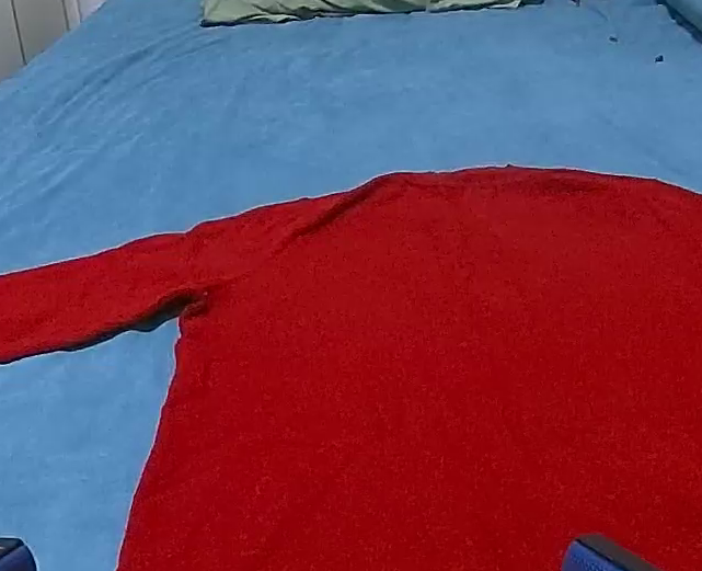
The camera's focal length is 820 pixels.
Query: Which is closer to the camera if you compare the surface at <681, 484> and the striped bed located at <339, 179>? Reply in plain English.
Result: I'd need a view that shows the striped bed, and this one doesn't.
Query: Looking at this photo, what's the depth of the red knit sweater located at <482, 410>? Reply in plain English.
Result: The distance from the camera to the red knit sweater located at <482, 410> is 44.2 centimetres.
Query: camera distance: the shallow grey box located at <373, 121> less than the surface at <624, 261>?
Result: No shallow grey box in view, so I can't say.
